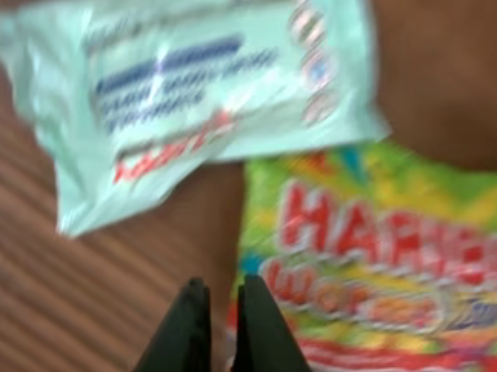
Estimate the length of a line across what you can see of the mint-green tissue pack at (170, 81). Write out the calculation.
Physical span ≈ 12.9 cm
Edge pixels: (30, 126), (371, 18)
Apparent span = √((371 − 30)² + (126 − 18)²) = 358 px
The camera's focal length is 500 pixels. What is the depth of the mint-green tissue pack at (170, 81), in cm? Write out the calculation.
Distance from the camera = focal length × physical span / apparent span = 500 × 12.9 / 358 = 18.0 cm
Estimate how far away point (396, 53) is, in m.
0.21
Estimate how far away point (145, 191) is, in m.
0.17
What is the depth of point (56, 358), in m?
0.19
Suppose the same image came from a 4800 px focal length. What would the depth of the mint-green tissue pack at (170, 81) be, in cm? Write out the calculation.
Distance from the camera = focal length × physical span / apparent span = 4800 × 12.9 / 358 = 173.0 cm
